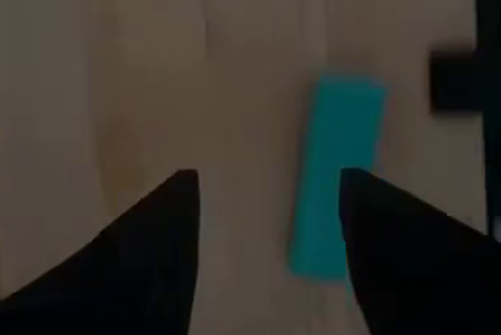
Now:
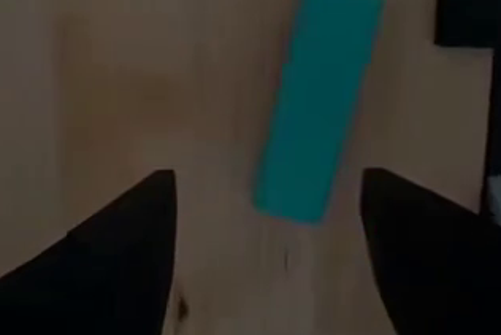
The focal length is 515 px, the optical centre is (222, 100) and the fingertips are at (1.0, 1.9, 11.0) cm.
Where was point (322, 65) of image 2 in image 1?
[338, 146]
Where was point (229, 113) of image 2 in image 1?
[259, 189]
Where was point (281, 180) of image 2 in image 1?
[311, 245]
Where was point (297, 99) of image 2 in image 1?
[319, 176]
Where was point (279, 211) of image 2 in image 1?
[312, 272]
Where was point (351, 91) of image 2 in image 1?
[365, 165]
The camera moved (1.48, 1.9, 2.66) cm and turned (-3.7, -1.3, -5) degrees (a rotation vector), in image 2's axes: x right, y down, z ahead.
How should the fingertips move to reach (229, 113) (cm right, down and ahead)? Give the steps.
Same point in image 1: (259, 189)
Lens distortion: small
Without the rotation = (259, 189) rotated by (3.7, 1.3, 5) degrees = (264, 159)
Disparity in y = 159 - 113 = 46 px
Pixels from centre = 159 - 100 = 59 px
Depth = (focal length * move down - pixels from centre * move ahead) / disparity = (515 * 1.9 - 59 * 2.66) / 46 = (978.5 - 156.94) / 46 = 821.56 / 46 = 17.9 cm
Right of the camera = (x - centre x) * depth / focal length = (229 - 222) * 17.9 / 515 = 0.2 cm
Down from the camera = (y - centre y) * depth / focal length = (113 - 100) * 17.9 / 515 = 0.5 cm
From the fingertips = (right, down, depth) - fingertips = (0.2, 0.5, 17.9) - (1.0, 1.9, 11.0) = (-0.8, -1.4, 6.9) cm
Is that point where the fingertips would close? no
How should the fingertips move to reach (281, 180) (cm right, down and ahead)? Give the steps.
Same point in image 1: (311, 245)
Lens distortion: small
Without the rotation = (311, 245) rotated by (3.7, 1.3, 5) degrees = (310, 218)
Disparity in y = 218 - 180 = 38 px
Pixels from centre = 218 - 100 = 118 px
Depth = (focal length * move down - pixels from centre * move ahead) / disparity = (515 * 1.9 - 118 * 2.66) / 38 = (978.5 - 313.88) / 38 = 664.62 / 38 = 17.5 cm
Right of the camera = (x - centre x) * depth / focal length = (281 - 222) * 17.5 / 515 = 2.0 cm
Down from the camera = (y - centre y) * depth / focal length = (180 - 100) * 17.5 / 515 = 2.7 cm
From the fingertips = (right, down, depth) - fingertips = (2.0, 2.7, 17.5) - (1.0, 1.9, 11.0) = (1.0, 0.8, 6.5) cm
Is that point where the fingertips would close? no
